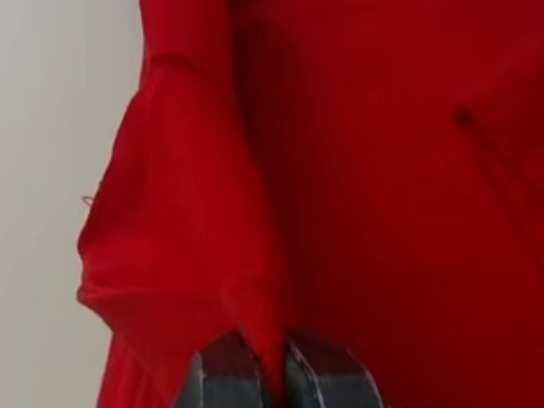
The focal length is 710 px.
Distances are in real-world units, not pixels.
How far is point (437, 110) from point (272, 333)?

approx. 8 centimetres

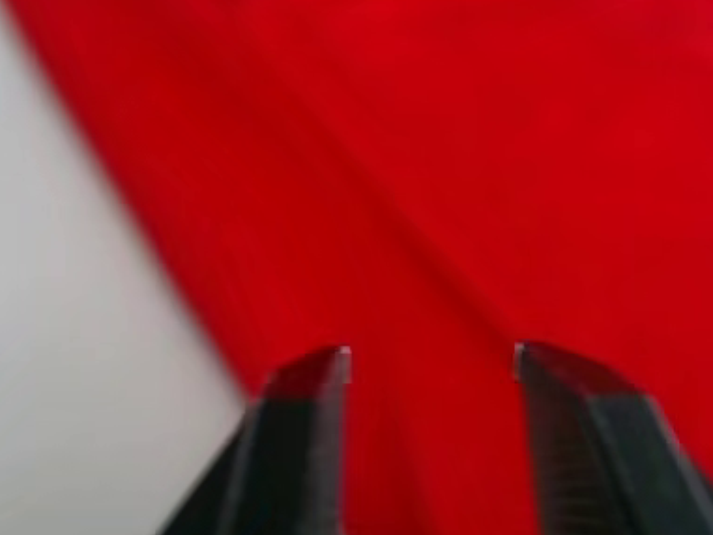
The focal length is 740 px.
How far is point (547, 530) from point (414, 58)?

approx. 16 centimetres

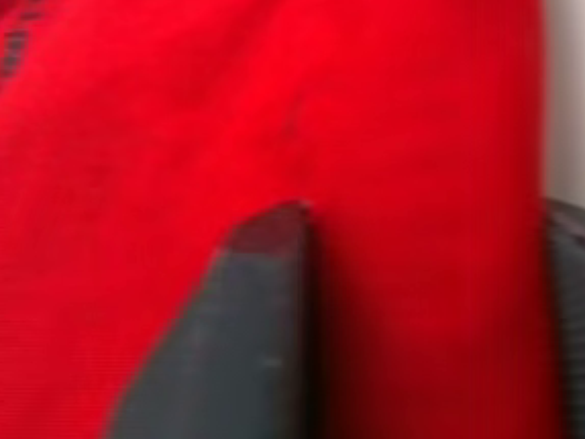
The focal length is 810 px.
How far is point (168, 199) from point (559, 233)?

approx. 6 centimetres

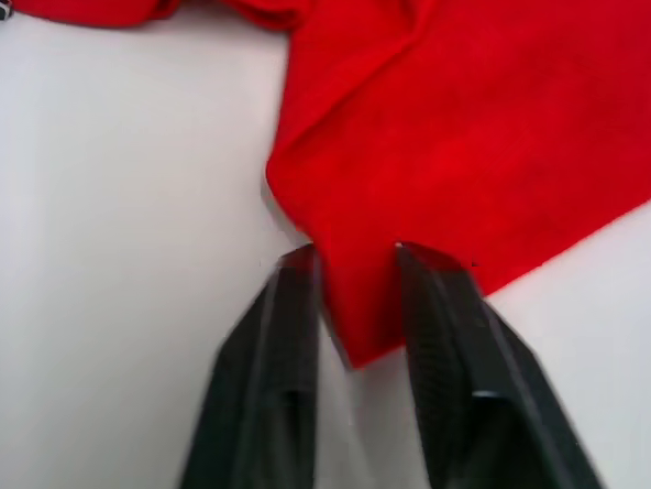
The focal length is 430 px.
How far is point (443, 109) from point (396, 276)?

approx. 5 centimetres

